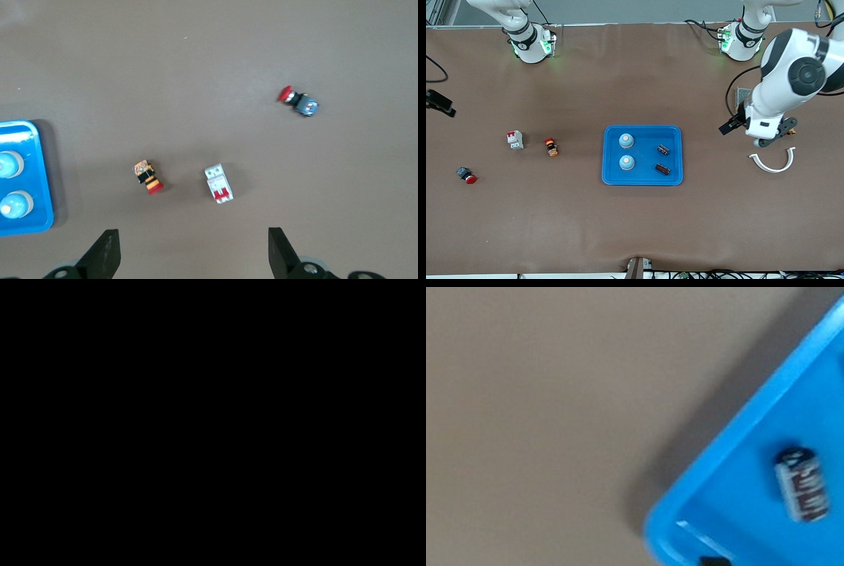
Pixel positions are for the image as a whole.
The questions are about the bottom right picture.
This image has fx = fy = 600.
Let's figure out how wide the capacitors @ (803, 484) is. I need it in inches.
1.2 inches
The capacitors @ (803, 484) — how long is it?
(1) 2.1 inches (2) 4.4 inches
1
